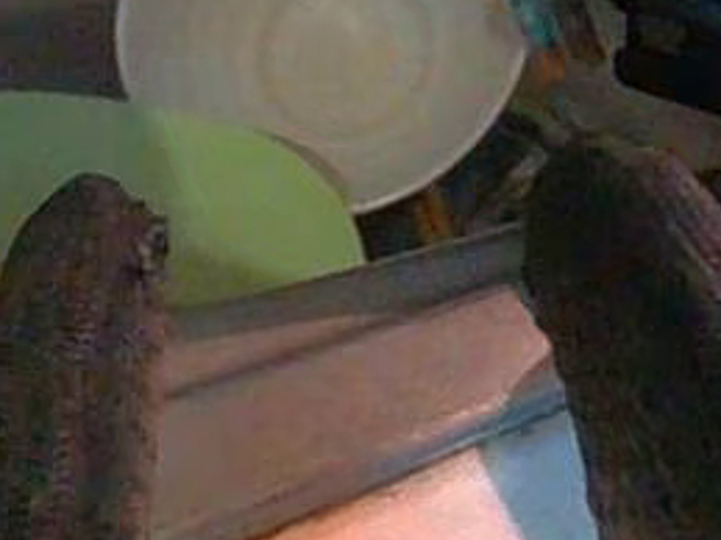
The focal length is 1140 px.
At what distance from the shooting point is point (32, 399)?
0.233 feet

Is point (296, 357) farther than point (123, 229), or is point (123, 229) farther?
point (296, 357)

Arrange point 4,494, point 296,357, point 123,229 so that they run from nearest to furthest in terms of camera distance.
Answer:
point 4,494 → point 123,229 → point 296,357

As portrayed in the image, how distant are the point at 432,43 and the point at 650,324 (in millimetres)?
369

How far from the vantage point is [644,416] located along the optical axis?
0.265ft

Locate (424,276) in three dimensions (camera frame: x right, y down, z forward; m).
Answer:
(0.010, 0.001, 0.173)

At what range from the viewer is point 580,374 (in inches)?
3.67

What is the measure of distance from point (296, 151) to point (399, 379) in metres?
0.287

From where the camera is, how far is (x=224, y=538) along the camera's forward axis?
0.135 meters

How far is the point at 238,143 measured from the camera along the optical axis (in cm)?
42.5

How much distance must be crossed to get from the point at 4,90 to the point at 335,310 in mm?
311

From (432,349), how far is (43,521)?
9.9cm

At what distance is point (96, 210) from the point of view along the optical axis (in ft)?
0.304

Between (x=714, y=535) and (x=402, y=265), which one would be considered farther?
(x=402, y=265)

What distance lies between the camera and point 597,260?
92 mm

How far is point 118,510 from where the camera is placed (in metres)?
0.073

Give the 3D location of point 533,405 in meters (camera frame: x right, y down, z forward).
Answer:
(0.023, 0.018, 0.158)

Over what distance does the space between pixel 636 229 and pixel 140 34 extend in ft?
1.224

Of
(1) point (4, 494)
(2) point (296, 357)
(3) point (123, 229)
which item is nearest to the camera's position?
(1) point (4, 494)

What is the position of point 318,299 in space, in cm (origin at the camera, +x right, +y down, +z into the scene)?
(-0.6, 0.4, 16.7)

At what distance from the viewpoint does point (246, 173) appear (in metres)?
0.418

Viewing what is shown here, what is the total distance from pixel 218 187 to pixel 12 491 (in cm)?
35.1
